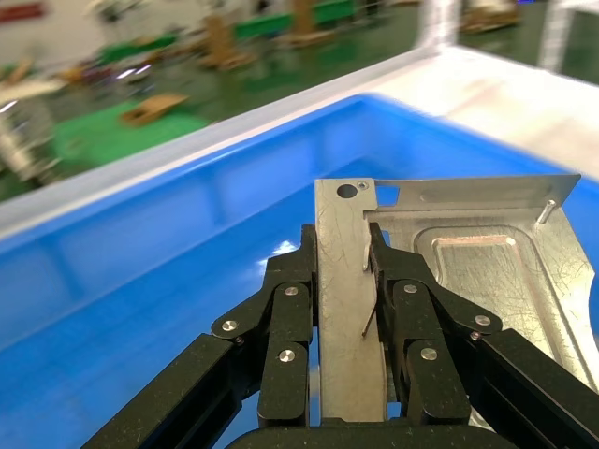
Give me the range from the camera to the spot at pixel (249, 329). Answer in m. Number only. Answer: 0.11
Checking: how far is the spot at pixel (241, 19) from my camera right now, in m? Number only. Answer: 3.69
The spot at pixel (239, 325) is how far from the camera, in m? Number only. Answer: 0.11
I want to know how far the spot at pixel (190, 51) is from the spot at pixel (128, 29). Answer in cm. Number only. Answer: 55
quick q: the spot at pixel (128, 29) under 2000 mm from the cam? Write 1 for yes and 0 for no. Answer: 0
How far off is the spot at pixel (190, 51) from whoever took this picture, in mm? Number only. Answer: 3821
